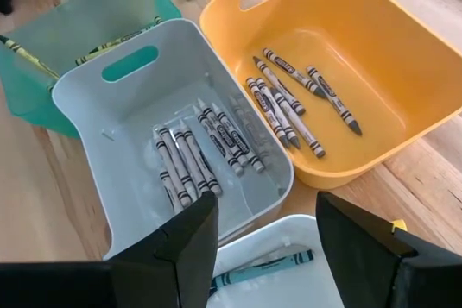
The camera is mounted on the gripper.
Based on the wrist camera, what up or down move of the end effector aligns it with the teal crayon near (261, 267)? Don't use digits.

eleven centimetres down

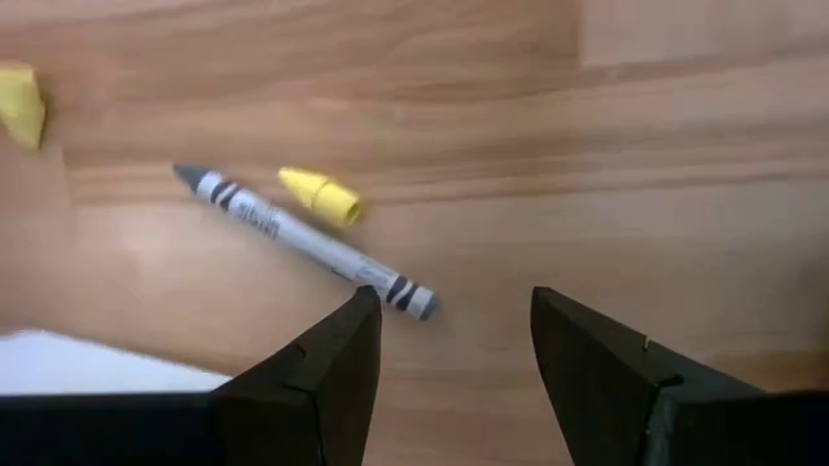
Based on the wrist camera, what up or down move of the end effector aligns it with the grey crayon? Don't use digits.

one centimetre up

